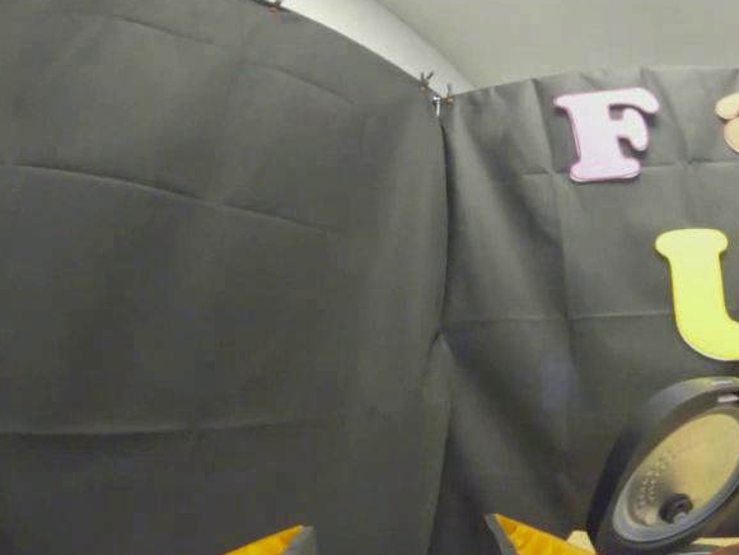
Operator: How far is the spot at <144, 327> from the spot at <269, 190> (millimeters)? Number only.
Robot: 391
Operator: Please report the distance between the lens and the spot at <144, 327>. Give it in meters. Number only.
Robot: 0.567
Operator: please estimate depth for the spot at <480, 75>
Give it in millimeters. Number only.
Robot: 2853
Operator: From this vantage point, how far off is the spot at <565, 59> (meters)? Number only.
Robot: 2.325
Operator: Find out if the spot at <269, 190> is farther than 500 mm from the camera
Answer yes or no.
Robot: Yes
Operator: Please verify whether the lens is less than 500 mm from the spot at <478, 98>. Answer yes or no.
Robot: No
